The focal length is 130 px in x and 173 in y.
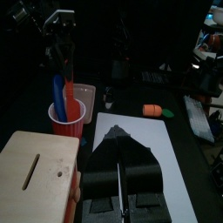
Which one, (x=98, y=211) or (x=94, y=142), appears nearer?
(x=98, y=211)

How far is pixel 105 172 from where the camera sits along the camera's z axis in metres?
0.073

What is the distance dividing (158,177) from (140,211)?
1.6cm

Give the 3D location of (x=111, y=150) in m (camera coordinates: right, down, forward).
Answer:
(0.000, 0.020, 0.095)

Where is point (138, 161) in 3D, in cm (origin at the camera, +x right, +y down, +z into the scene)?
(1.5, 2.2, 7.9)

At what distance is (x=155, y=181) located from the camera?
70 mm

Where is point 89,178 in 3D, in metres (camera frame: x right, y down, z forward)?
(-0.012, 0.026, 0.071)

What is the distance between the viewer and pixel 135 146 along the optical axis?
0.098m

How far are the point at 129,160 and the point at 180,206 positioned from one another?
307 millimetres

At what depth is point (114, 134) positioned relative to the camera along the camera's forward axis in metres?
0.129

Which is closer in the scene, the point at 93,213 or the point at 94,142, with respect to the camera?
the point at 93,213

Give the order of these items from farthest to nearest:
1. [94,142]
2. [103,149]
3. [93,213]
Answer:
1. [94,142]
2. [103,149]
3. [93,213]

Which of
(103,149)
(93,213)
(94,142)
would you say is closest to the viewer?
(93,213)

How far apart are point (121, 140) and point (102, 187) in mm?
44

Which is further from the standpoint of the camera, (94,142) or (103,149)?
(94,142)

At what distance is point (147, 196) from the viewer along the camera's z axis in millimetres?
70

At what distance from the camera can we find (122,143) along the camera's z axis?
0.105 m

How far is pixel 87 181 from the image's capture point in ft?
0.229

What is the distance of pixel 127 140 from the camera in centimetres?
10.9

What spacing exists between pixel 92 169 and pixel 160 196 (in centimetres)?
3.8

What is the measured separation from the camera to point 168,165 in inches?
15.04

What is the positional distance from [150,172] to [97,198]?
30 millimetres

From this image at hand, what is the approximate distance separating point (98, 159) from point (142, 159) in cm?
2.7
